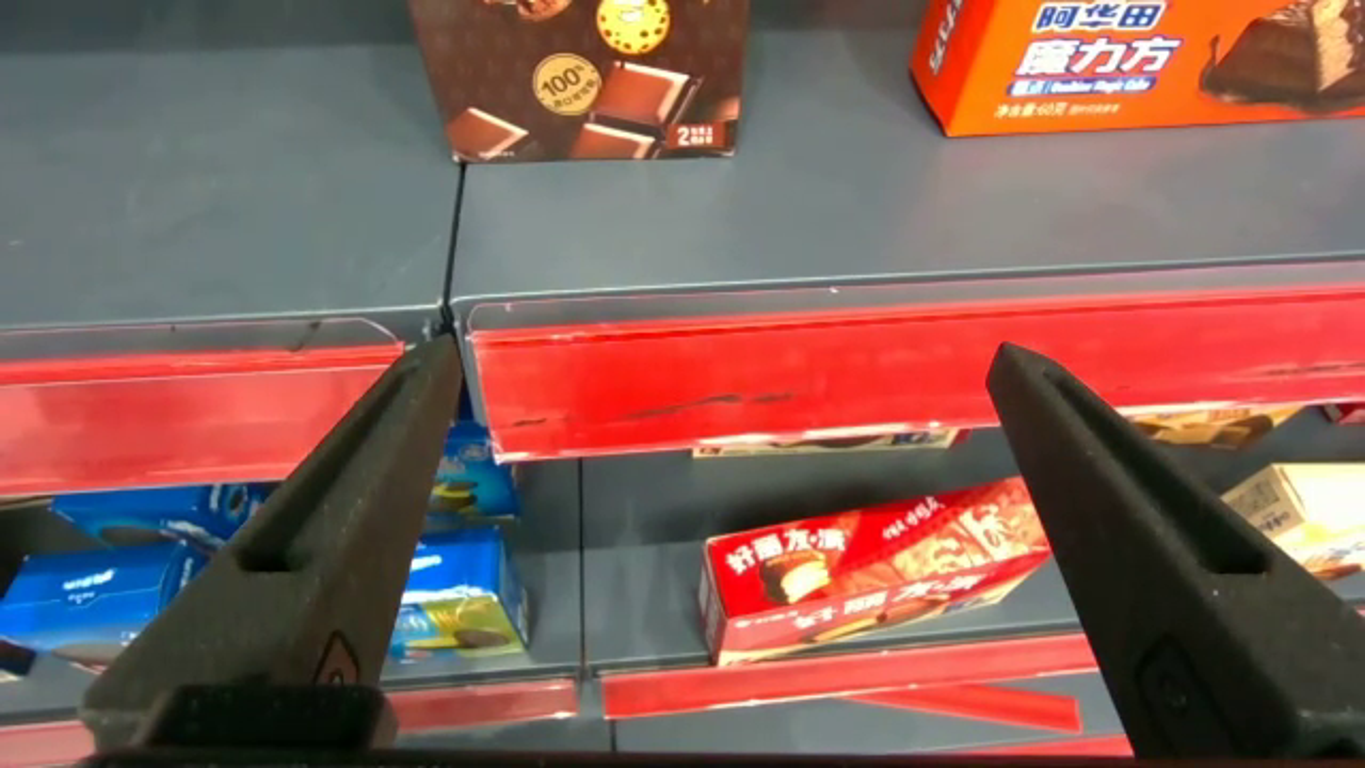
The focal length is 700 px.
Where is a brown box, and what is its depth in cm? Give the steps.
Location: (570, 77)
Edges: (431, 81), (741, 81)
Apparent span = 741 − 431 = 310 px
Physical span ≈ 8.9 cm
Depth = focal length × physical span / apparent span = 700 × 8.9 / 310 = 20.1 cm
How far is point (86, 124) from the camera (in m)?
0.233
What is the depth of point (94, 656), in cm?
43.2
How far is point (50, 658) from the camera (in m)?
0.509
